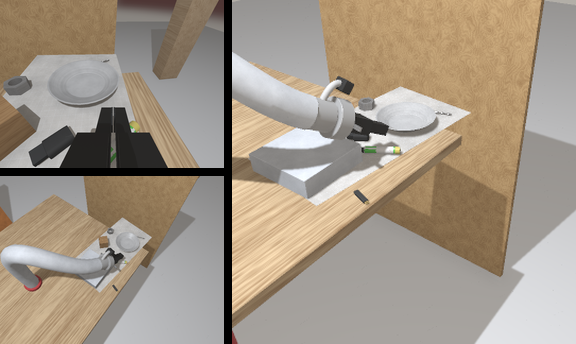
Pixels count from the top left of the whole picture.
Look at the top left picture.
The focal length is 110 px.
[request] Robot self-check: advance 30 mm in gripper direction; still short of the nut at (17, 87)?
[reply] yes
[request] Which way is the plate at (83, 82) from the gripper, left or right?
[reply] left
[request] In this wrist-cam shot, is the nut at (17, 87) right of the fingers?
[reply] no
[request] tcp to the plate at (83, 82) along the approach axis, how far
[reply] 4.9 in
